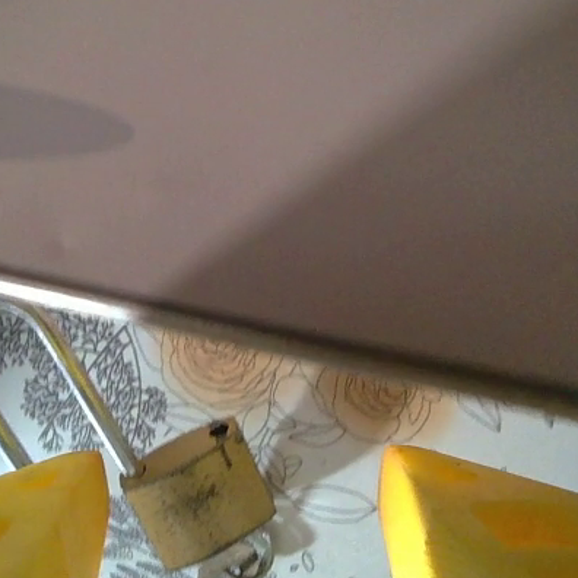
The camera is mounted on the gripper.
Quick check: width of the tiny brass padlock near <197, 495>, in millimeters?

Close to 29 mm.

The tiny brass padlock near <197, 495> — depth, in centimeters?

Roughly 12.8 cm from the viewpoint.

